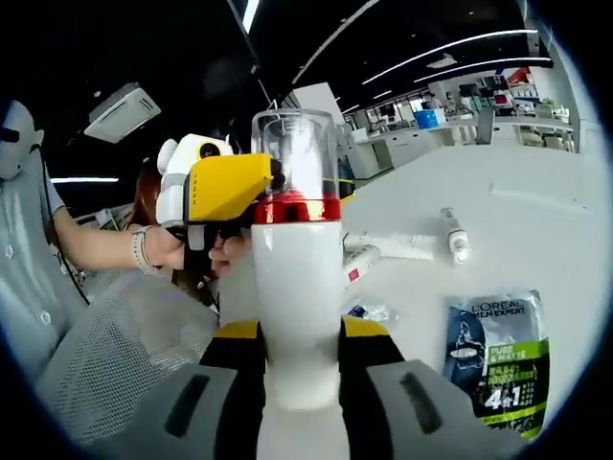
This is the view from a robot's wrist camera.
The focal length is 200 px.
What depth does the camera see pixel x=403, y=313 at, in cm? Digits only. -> 18.1
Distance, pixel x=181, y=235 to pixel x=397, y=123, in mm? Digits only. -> 5481
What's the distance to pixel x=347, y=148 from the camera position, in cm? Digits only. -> 355.5
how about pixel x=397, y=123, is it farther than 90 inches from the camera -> Yes
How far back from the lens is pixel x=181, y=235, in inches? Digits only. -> 5.6
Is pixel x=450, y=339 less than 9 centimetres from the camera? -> No
